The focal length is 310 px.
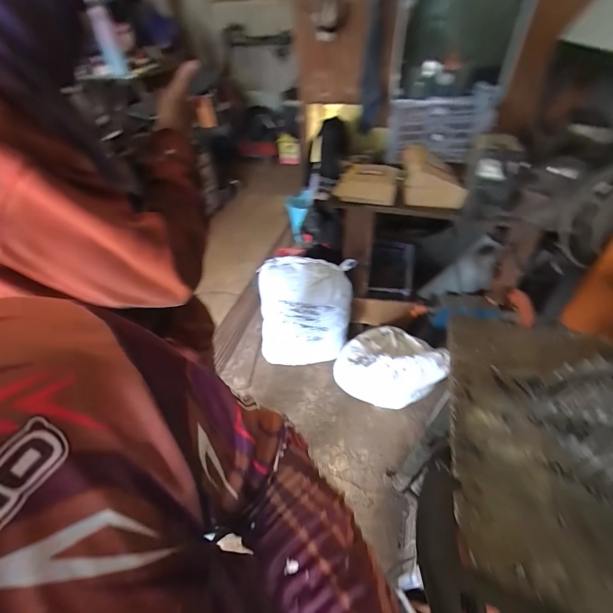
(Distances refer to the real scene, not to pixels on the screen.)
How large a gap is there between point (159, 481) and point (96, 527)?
0.104 feet

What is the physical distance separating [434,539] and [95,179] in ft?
1.769

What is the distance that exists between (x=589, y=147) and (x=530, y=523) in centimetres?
195.7

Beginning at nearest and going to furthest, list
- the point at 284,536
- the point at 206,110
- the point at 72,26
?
the point at 284,536 → the point at 72,26 → the point at 206,110

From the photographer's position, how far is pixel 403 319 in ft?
4.939

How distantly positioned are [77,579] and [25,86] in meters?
0.474

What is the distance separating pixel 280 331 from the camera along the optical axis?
151.7 cm

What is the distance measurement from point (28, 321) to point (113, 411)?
55 mm

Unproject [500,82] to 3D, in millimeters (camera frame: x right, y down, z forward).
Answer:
(1326, -1533, 2095)

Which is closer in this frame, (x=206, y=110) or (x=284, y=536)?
(x=284, y=536)

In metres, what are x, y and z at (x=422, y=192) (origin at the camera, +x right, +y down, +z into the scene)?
(0.493, -0.483, 1.304)

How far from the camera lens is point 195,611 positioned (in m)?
0.179

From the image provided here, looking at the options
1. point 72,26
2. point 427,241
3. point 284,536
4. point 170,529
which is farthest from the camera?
point 427,241

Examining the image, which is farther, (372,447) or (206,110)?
(206,110)

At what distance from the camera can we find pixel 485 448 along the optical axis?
44.9cm

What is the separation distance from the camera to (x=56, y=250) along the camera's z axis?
33.5 cm

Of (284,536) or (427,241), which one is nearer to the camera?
(284,536)

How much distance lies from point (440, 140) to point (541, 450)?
1.480 meters

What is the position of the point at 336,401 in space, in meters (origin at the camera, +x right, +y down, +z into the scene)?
(0.146, 0.454, 1.471)

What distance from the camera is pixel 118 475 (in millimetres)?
141

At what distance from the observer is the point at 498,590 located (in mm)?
307

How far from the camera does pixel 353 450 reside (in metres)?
1.315

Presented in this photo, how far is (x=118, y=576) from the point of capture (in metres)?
0.131
